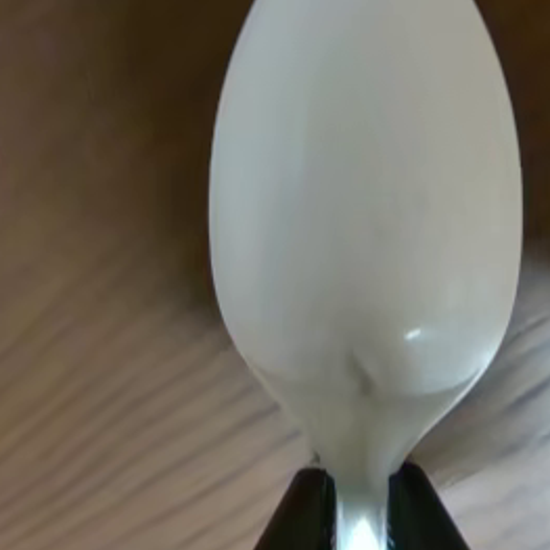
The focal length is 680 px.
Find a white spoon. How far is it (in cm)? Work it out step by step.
Location: (364, 174)
Endpoints: (214, 279), (517, 279)
Size in pixels = 517 - 214 = 303 px
Real size: about 3.9 cm
Distance from the camera = focal length * real size / size in pixels = 680 * 3.9 / 303 = 8.8 cm
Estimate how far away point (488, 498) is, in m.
0.10
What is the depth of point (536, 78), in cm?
7.7
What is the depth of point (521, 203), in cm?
8.2
